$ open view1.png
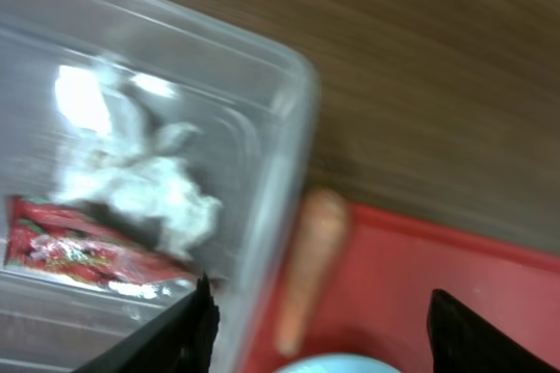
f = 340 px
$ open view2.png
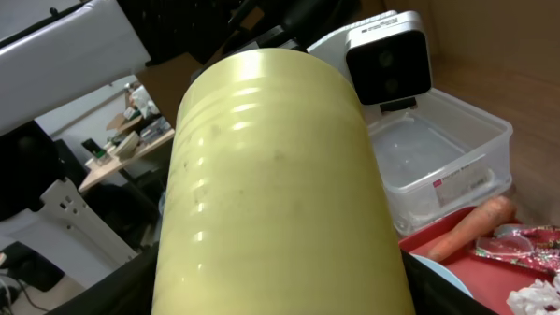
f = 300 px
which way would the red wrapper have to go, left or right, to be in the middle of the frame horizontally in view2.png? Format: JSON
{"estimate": "left"}

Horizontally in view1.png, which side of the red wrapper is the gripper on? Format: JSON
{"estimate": "right"}

